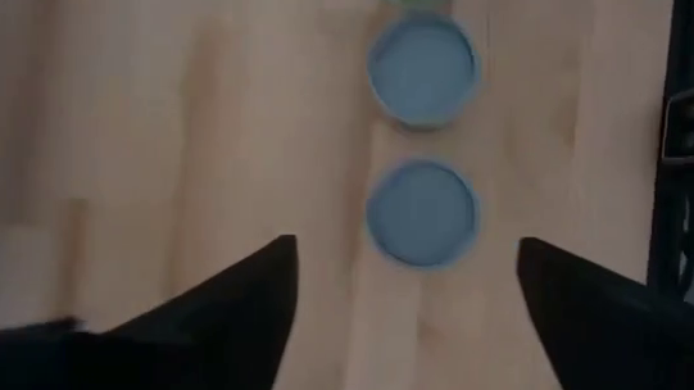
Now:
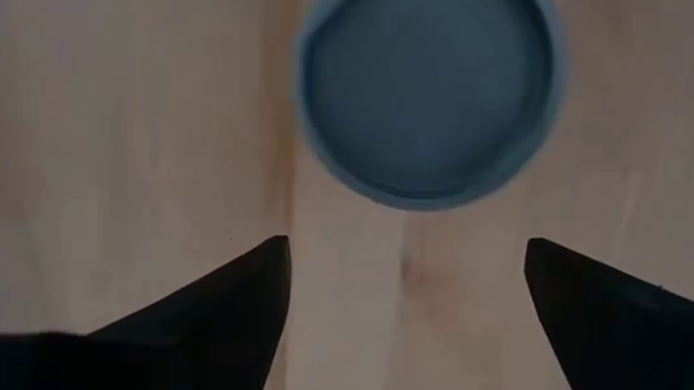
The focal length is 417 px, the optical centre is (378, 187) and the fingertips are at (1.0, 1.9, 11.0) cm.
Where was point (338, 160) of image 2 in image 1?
[383, 248]
